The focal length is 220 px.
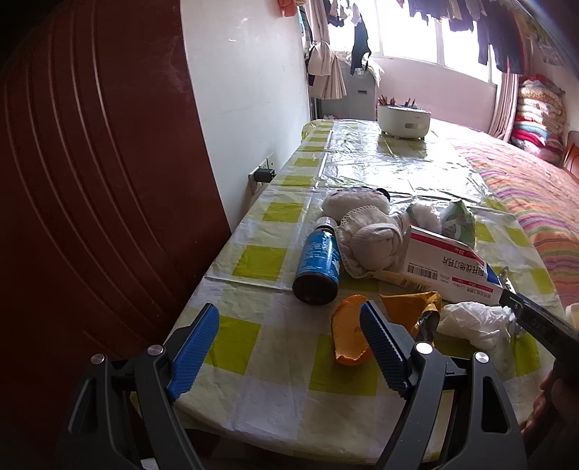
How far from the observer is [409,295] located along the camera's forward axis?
160mm

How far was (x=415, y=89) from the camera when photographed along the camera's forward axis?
1.754 m

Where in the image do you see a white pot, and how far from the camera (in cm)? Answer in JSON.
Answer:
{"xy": [404, 119], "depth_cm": 58.9}

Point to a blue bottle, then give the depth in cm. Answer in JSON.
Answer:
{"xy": [320, 264], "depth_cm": 19.3}

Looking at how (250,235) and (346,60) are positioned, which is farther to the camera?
(346,60)

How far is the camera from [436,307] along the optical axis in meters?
0.139

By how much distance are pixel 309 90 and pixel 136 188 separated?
1795mm

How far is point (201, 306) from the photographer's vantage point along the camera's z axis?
0.218 meters

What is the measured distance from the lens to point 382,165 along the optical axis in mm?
464

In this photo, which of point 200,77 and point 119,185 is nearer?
point 119,185

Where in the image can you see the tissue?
(474, 322)

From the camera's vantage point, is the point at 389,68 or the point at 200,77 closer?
the point at 200,77

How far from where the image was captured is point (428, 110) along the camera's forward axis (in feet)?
6.111

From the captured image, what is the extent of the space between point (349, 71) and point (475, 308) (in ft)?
6.734

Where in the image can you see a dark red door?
[91, 181]

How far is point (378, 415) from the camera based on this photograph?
12.2cm

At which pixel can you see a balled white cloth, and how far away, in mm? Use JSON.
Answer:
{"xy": [373, 242], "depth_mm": 206}

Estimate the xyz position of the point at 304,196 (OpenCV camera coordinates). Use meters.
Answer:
(0.025, -0.084, 0.372)

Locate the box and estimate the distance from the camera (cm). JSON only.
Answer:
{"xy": [449, 268], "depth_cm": 18.5}

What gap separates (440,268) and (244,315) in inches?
8.07

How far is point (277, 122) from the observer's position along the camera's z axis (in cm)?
90.9

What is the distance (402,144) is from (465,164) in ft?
0.731

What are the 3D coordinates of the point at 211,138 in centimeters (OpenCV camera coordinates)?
(-20.0, -27.3, 49.5)
